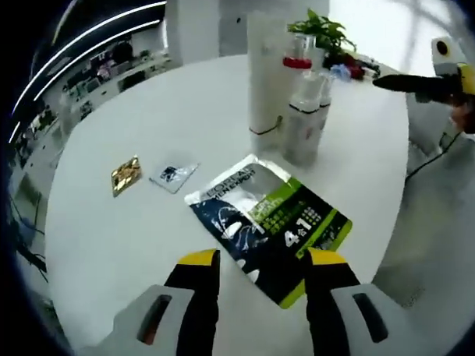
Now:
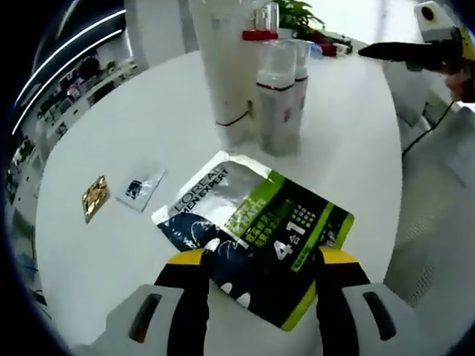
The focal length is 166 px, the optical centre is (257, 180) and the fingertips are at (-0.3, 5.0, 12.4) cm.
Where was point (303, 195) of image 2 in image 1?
[313, 199]
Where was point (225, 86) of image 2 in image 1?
[263, 101]
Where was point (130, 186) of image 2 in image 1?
[165, 171]
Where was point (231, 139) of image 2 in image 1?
[260, 144]
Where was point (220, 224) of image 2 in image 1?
[244, 211]
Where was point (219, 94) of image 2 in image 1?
[257, 108]
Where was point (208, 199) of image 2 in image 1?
[237, 190]
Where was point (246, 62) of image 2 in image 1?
[283, 84]
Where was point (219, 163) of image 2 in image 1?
[249, 164]
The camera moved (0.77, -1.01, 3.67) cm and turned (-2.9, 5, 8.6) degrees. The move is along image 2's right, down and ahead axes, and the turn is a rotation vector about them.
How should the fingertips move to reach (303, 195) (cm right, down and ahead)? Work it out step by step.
Match in image 1: (313, 199)
Lens distortion: small
Corrected for the turn = (313, 199) rotated by (2.9, -5, -8.6) degrees = (299, 183)
Shift in y = 183 - 195 = -12 px
Pixels from centre = 183 - 180 = 3 px
Depth = (focal length × move down - pixels from centre × move ahead) / shift = (166 × (-1.01) - 3 × 3.67) / (-12) = (-167.66 - 11.01) / (-12) = -178.67 / (-12) = 14.9 cm
Right of the camera ≈ 4.3 cm
Down from the camera ≈ 1.4 cm
From the fingertips = (right, down, depth) - fingertips = (4.3, 1.4, 14.9) - (-0.3, 5.0, 12.4) = (4.6, -3.6, 2.5) cm
Is that point where the fingertips would close? no
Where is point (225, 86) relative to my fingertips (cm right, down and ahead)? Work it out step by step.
Match in image 1: (263, 101)
Lens distortion: too large to triangulate
Depth by eye ≈ 13.7 cm
Right of the camera ≈ -3.0 cm
Down from the camera ≈ -9.0 cm
From the fingertips = (right, down, depth) - fingertips = (-3.0, -9.0, 13.7) - (-0.3, 5.0, 12.4) = (-2.7, -14.0, 1.3) cm
Is that point where the fingertips would close? no
